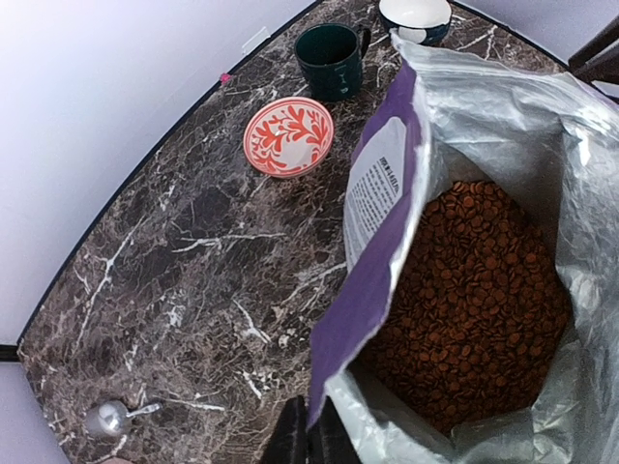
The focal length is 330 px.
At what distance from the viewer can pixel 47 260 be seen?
1.643 ft

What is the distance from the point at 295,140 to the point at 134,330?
14.20 inches

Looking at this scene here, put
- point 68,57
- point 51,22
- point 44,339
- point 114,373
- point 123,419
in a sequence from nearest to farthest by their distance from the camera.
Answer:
point 51,22 → point 68,57 → point 123,419 → point 114,373 → point 44,339

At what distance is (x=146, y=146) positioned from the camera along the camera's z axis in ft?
1.75

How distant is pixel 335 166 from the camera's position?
0.43m

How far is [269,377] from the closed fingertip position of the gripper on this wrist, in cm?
31.2

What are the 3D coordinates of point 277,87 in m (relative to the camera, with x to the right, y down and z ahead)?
(-0.038, -0.231, 0.492)

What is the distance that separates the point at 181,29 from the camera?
42.8 cm

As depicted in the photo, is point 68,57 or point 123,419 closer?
point 68,57

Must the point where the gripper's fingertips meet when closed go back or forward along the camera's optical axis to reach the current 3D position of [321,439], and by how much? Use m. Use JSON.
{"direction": "back", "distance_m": 0.025}

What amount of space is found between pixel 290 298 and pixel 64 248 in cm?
45.3

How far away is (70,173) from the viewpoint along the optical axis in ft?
1.46

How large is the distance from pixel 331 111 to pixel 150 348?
42.9 cm

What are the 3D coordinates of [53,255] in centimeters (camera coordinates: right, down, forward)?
(-46.6, 4.2, 50.4)

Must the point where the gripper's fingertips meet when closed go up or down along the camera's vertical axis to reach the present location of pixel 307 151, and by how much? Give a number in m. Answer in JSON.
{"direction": "up", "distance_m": 0.162}

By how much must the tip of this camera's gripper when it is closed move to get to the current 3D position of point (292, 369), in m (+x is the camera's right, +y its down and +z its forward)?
(-0.013, 0.108, 0.281)

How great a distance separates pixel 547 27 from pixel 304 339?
67.0 centimetres

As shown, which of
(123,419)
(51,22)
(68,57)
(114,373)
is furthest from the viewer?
(114,373)

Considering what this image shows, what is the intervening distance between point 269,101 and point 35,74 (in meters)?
0.35

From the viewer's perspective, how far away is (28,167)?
37.8cm

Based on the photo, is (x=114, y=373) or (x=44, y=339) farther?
(x=44, y=339)

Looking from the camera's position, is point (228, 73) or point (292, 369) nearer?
point (292, 369)

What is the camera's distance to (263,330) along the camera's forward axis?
0.39 meters

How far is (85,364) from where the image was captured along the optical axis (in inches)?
17.51

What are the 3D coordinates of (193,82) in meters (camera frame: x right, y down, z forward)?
(-0.187, -0.262, 0.519)

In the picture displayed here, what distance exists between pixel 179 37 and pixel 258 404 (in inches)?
21.33

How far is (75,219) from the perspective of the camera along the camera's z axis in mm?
504
